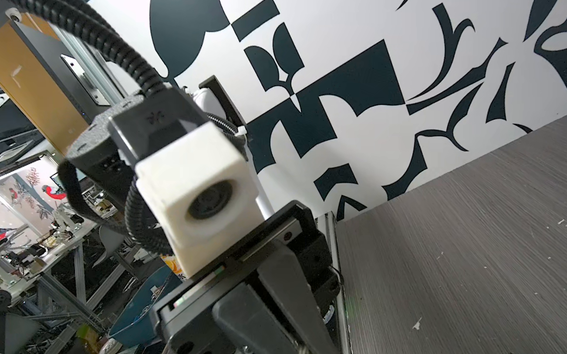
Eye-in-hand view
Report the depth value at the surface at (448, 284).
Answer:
40.1 cm.
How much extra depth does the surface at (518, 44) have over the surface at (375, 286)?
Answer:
12.3 cm.
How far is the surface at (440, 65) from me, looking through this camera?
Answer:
62.5 cm.
